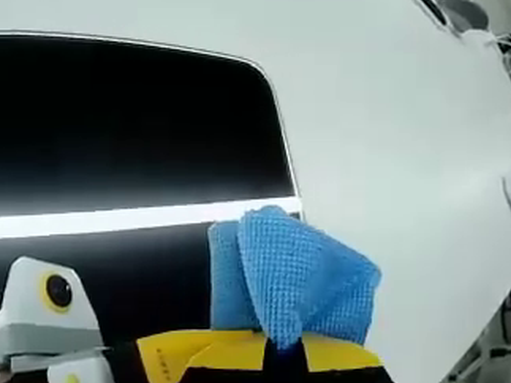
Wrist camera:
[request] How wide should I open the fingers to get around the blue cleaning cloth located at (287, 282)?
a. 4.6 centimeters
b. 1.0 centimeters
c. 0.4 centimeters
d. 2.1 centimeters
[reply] a.
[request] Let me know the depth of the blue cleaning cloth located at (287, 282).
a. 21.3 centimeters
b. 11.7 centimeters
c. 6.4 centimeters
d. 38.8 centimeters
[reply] b.
